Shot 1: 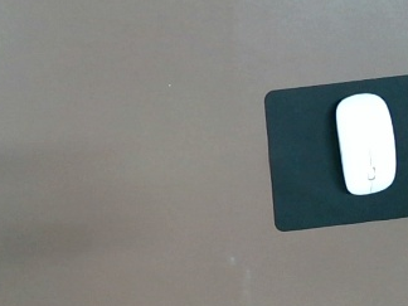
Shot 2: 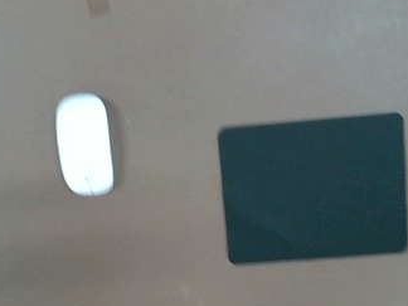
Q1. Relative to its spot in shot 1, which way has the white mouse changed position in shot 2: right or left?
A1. left

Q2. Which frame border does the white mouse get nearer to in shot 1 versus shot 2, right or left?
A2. right

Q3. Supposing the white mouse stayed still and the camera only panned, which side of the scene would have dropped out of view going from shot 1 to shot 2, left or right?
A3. left

